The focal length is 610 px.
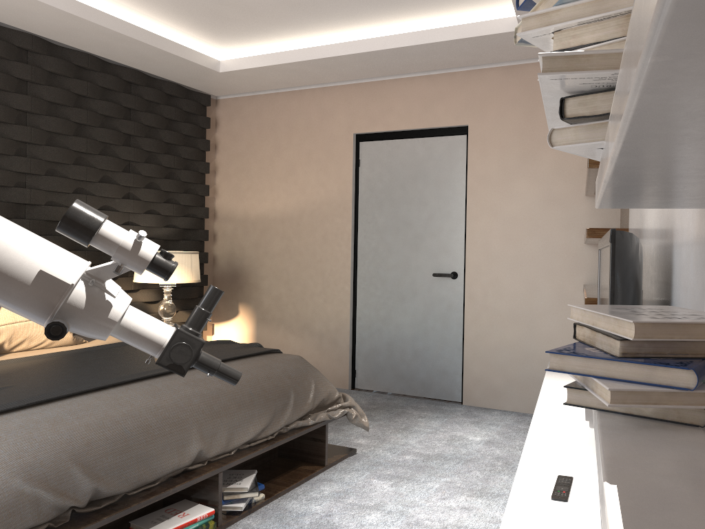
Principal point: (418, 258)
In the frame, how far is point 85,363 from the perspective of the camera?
8.42 ft

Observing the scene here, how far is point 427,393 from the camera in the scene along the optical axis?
4.72 metres

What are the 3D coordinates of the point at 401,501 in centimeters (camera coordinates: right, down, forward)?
(-8, 110, 276)

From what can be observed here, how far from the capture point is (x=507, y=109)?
14.4 feet

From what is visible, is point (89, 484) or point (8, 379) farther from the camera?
point (8, 379)

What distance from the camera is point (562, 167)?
4224 millimetres

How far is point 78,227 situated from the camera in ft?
2.32

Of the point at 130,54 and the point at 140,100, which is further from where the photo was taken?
the point at 140,100

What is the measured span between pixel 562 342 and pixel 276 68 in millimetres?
2919

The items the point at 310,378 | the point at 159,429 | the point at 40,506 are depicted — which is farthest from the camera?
the point at 310,378

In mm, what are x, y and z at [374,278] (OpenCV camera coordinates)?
(-359, 163, 4918)

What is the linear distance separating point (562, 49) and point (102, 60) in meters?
4.62

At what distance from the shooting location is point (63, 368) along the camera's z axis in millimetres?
2449

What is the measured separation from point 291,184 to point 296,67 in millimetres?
1054

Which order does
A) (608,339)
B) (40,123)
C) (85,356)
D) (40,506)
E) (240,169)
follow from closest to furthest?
1. (608,339)
2. (40,506)
3. (85,356)
4. (40,123)
5. (240,169)

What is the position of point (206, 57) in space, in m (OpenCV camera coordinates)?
(-1.60, -1.52, 4.58)

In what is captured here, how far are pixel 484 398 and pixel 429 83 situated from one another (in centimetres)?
242

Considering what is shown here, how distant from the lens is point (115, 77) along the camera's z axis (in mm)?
4483

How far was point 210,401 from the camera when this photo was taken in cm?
248

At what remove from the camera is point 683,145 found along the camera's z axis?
456 millimetres

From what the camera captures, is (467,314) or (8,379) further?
(467,314)

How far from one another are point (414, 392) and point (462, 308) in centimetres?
79

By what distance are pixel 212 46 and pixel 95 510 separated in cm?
366
